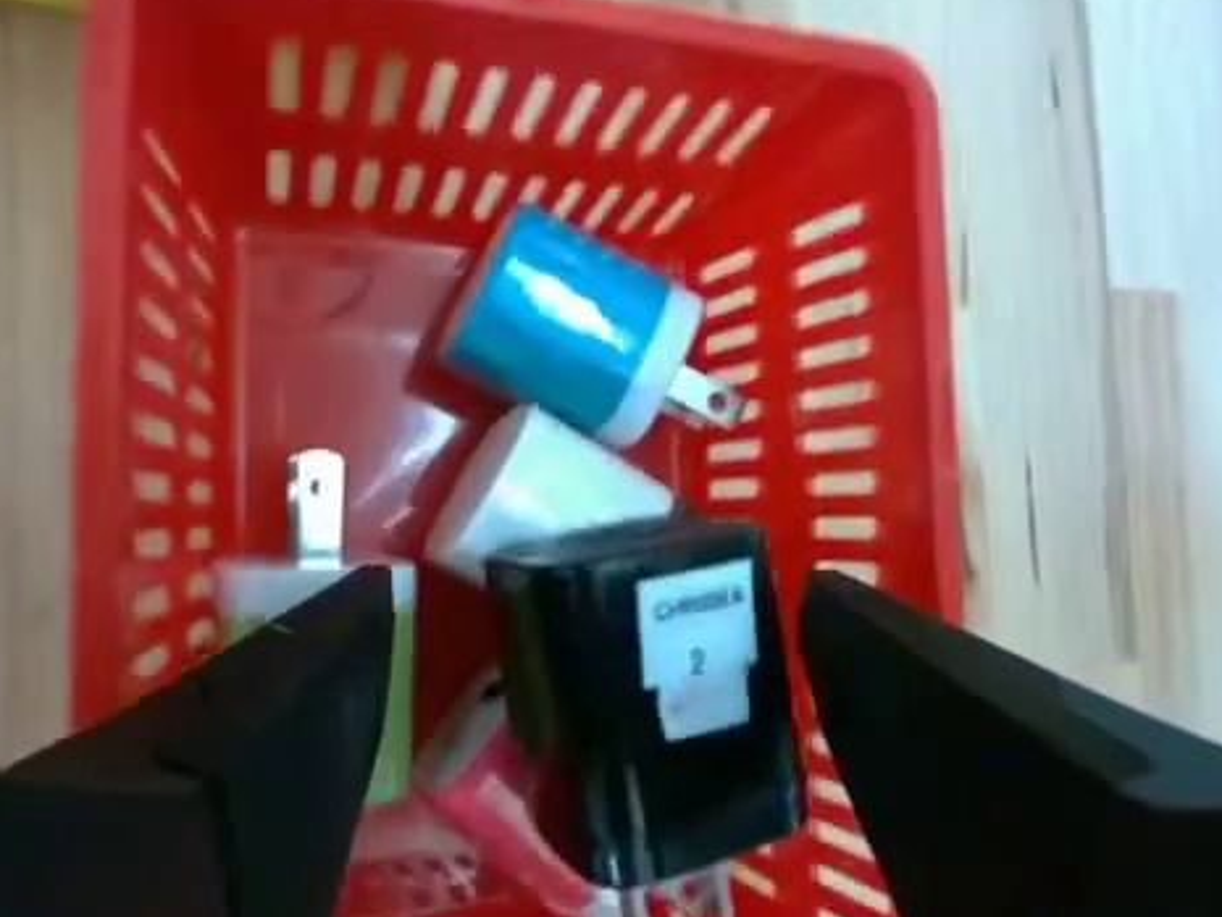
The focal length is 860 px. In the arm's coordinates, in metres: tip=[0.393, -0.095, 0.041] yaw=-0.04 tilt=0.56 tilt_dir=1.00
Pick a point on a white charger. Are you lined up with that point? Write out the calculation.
White charger: at (519, 482)
Where the gripper would land: (602, 602)
Gap right in the picture ~ -0.005 m
Gap up in the picture ~ 0.017 m
Picture right, in the arm's axes = (cos(yaw), sin(yaw)) = (cos(-0.04), sin(-0.04)) = (0.999, -0.040)
Picture up, in the arm's axes = (-sin(yaw), cos(yaw)) = (0.040, 0.999)
Move = gap right * picture right + gap up * picture up = -0.005 * (0.999, -0.040) + 0.017 * (0.040, 0.999) = (-0.004, 0.017) m
Target = tip + move = (0.393, -0.095) + (-0.004, 0.017) = (0.389, -0.078) m
Distance to move = sqrt((-0.004)**2 + 0.017**2) = 0.017 m
Lined up (within 0.02 m)? 0.017 < 0.02, so yes
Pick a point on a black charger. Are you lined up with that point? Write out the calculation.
Black charger: at (647, 692)
Where the gripper would land: (602, 602)
Gap right in the picture ~ 0.000 m
Gap up in the picture ~ -0.010 m
Picture right, in the arm's axes = (cos(yaw), sin(yaw)) = (cos(-0.04), sin(-0.04)) = (0.999, -0.040)
Picture up, in the arm's axes = (-sin(yaw), cos(yaw)) = (0.040, 0.999)
Move = gap right * picture right + gap up * picture up = 0.000 * (0.999, -0.040) + (-0.010) * (0.040, 0.999) = (0.000, -0.010) m
Target = tip + move = (0.393, -0.095) + (0.000, -0.010) = (0.393, -0.105) m
Distance to move = sqrt(0.000**2 + (-0.010)**2) = 0.010 m
Lined up (within 0.02 m)? 0.010 < 0.02, so yes
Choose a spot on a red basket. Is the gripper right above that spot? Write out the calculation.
Red basket: at (926, 377)
Where the gripper would land: (602, 602)
Gap right in the picture ~ 0.050 m
Gap up in the picture ~ 0.032 m
Picture right, in the arm's axes = (cos(yaw), sin(yaw)) = (cos(-0.04), sin(-0.04)) = (0.999, -0.040)
Picture up, in the arm's axes = (-sin(yaw), cos(yaw)) = (0.040, 0.999)
Move = gap right * picture right + gap up * picture up = 0.050 * (0.999, -0.040) + 0.032 * (0.040, 0.999) = (0.051, 0.030) m
Target = tip + move = (0.393, -0.095) + (0.051, 0.030) = (0.444, -0.065) m
Distance to move = sqrt(0.051**2 + 0.030**2) = 0.059 m
Lined up (within 0.02 m)? 0.059 >= 0.02, so no
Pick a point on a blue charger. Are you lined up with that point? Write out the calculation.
Blue charger: at (566, 313)
Where the gripper would land: (602, 602)
Gap right in the picture ~ 0.002 m
Gap up in the picture ~ 0.043 m
Picture right, in the arm's axes = (cos(yaw), sin(yaw)) = (cos(-0.04), sin(-0.04)) = (0.999, -0.040)
Picture up, in the arm's axes = (-sin(yaw), cos(yaw)) = (0.040, 0.999)
Move = gap right * picture right + gap up * picture up = 0.002 * (0.999, -0.040) + 0.043 * (0.040, 0.999) = (0.004, 0.043) m
Target = tip + move = (0.393, -0.095) + (0.004, 0.043) = (0.397, -0.052) m
Distance to move = sqrt(0.004**2 + 0.043**2) = 0.043 m
Lined up (within 0.02 m)? 0.043 >= 0.02, so no
